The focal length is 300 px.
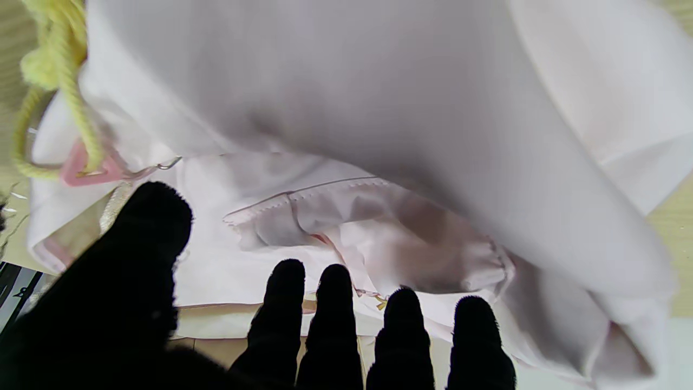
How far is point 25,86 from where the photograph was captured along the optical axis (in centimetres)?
17.3

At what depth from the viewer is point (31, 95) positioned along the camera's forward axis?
177mm

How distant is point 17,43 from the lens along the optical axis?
0.146 meters

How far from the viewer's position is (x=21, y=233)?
1.479 ft
